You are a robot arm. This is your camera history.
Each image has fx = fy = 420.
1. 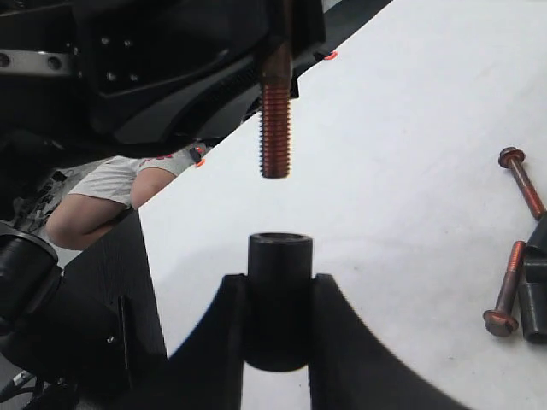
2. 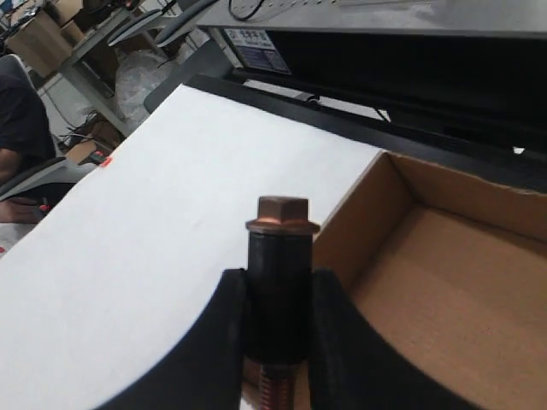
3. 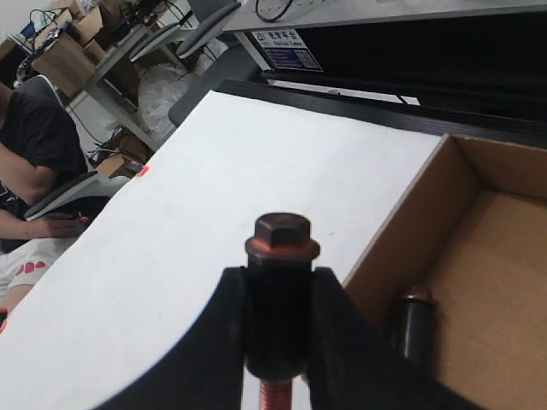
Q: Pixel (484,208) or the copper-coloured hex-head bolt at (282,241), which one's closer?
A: The copper-coloured hex-head bolt at (282,241).
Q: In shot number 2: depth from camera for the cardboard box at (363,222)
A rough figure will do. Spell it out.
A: Two hundred forty-seven millimetres.
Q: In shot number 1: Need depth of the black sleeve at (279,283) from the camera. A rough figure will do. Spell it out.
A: One hundred five millimetres.
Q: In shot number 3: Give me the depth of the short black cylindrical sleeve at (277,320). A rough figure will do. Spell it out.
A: One hundred one millimetres.
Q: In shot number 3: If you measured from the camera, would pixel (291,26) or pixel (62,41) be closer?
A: Pixel (291,26).
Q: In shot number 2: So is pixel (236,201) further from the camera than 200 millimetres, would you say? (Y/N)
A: Y.
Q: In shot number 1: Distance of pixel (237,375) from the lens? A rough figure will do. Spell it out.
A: Seventy-one millimetres.
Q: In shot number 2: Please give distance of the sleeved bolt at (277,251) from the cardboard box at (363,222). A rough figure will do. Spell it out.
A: One hundred fifty-one millimetres.
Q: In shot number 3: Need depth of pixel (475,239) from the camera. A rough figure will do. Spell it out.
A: Two hundred thirty-nine millimetres.
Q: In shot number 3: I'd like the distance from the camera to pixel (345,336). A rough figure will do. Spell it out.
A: Eighty-three millimetres.
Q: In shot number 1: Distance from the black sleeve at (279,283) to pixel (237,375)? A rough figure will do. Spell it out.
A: Thirty-five millimetres.
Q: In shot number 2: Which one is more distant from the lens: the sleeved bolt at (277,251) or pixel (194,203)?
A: Pixel (194,203).
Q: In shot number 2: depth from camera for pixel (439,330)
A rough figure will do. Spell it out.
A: Two hundred sixteen millimetres.
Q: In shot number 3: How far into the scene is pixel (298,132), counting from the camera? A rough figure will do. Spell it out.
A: Four hundred twenty-eight millimetres.
